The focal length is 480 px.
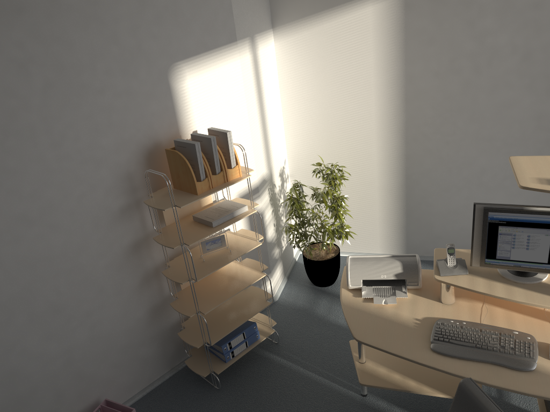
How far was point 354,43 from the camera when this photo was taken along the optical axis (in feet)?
12.4

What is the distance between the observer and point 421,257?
4403 mm

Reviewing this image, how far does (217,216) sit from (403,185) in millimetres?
1911

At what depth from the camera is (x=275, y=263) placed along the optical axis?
13.6ft

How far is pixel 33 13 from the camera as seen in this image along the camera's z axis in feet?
7.63

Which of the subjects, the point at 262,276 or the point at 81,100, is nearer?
the point at 81,100

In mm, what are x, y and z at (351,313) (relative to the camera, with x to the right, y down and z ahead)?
(427, 602, 2675)

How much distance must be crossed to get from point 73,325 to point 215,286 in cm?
91

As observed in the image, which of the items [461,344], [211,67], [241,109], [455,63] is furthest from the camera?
[455,63]

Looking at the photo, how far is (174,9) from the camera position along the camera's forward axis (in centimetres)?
286

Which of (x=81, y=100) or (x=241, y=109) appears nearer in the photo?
(x=81, y=100)

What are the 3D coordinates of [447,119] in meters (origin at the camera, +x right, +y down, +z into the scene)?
(1.38, -0.70, 3.83)

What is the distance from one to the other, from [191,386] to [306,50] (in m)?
2.75

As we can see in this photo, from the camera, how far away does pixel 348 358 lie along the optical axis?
3377 millimetres

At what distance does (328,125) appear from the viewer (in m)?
4.15

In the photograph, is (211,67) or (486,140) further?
(486,140)

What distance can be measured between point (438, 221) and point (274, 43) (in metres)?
2.11

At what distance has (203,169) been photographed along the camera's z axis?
2.83 meters

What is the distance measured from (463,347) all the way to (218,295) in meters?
1.55

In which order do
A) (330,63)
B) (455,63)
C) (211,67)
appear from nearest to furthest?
(211,67) → (455,63) → (330,63)

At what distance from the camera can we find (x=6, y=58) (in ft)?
7.49

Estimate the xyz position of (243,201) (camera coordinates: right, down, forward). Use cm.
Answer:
(-22, -3, 329)

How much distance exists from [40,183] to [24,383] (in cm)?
115
